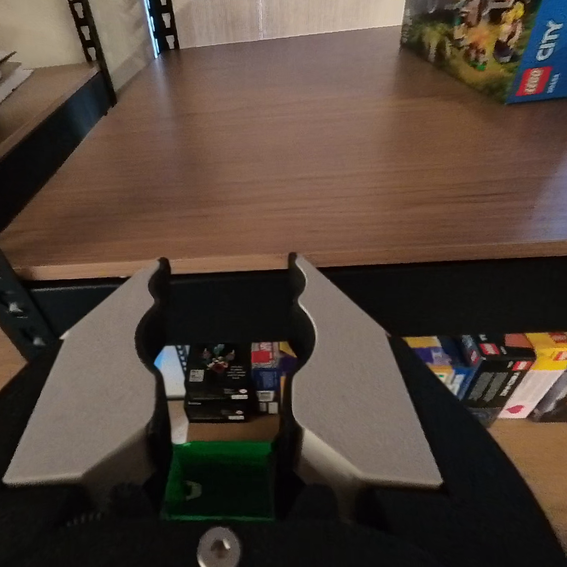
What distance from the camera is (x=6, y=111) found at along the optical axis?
406mm

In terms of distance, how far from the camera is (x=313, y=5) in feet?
2.038

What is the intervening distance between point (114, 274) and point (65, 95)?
1.373ft

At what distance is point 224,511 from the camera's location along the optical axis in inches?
21.82

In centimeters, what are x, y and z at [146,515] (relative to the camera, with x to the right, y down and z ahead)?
(-2.1, 3.6, 5.3)

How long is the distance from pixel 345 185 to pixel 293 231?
0.198 feet

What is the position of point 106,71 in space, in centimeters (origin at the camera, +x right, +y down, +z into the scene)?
(-31.4, -36.8, 61.7)

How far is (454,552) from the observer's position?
2.22 inches

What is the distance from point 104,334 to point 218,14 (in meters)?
0.695

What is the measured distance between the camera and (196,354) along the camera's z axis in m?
0.637

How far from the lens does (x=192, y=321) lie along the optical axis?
8.25 inches

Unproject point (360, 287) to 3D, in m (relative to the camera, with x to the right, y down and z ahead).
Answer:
(0.037, 0.003, 0.201)

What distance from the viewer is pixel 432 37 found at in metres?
0.445

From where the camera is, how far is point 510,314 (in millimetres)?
222

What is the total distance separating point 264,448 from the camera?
543 millimetres
